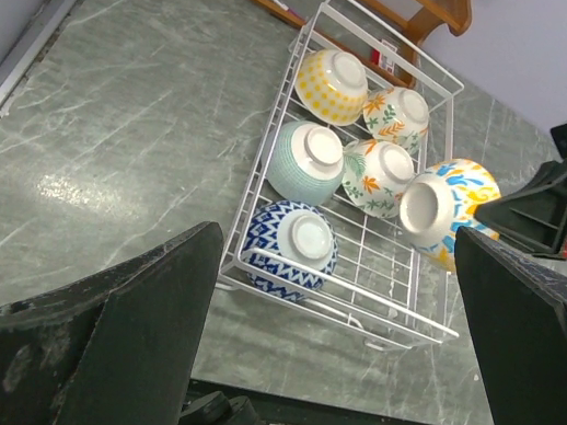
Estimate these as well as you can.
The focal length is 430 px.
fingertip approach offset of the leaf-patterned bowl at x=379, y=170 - 29 cm
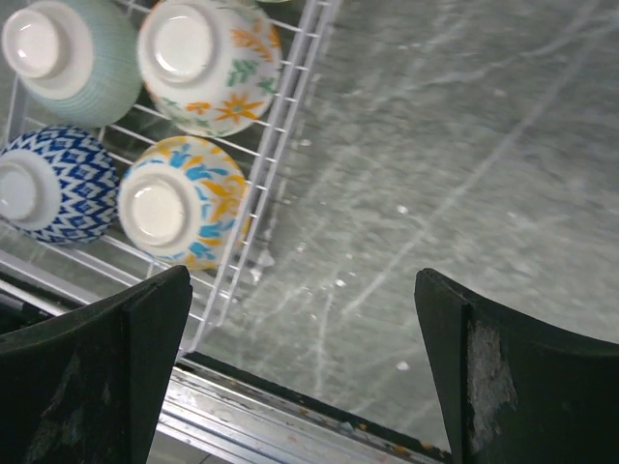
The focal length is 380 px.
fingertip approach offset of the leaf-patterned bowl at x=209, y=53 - 18 cm
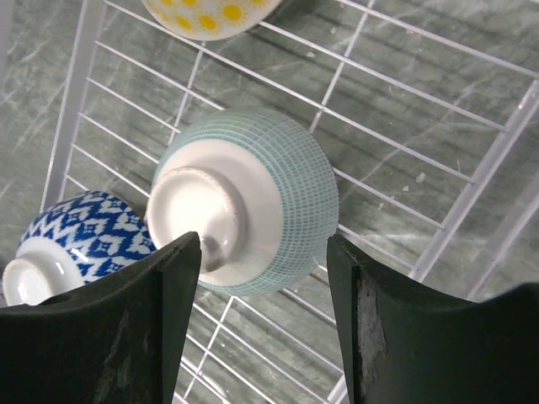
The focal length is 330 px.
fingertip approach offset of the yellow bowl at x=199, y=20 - 11 cm
